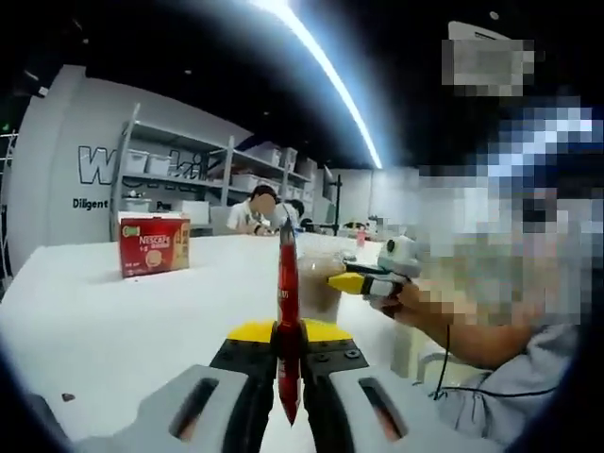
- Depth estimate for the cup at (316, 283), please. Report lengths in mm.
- I'd say 268 mm.
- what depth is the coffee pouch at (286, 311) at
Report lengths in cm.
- Estimated at 9.7 cm.
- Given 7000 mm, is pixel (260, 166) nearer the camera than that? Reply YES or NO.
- YES
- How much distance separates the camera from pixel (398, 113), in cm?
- 243.1 cm or so.
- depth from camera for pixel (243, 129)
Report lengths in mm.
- Maybe 3505 mm.
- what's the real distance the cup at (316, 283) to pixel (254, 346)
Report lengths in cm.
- Somewhere around 19.9 cm.
